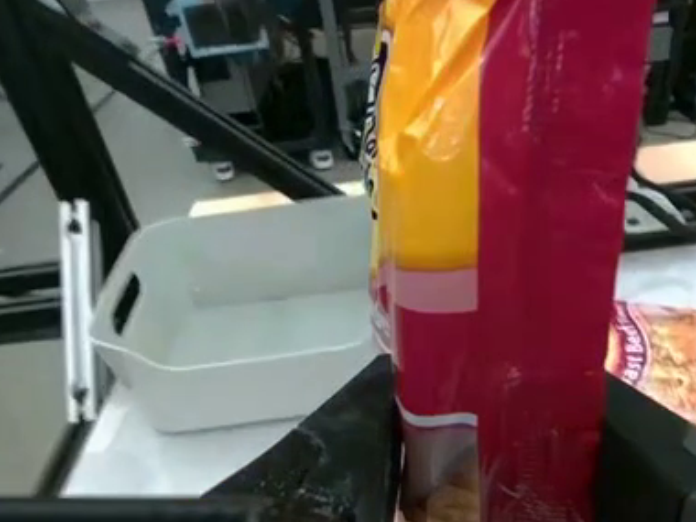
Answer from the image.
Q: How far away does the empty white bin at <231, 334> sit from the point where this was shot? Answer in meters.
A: 0.451
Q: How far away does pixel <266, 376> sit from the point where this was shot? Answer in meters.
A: 0.344
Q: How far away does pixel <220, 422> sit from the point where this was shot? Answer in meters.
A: 0.370
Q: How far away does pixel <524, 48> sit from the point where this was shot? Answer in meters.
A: 0.060
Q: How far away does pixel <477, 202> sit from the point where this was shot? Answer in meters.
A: 0.066
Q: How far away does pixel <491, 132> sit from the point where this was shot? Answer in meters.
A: 0.064
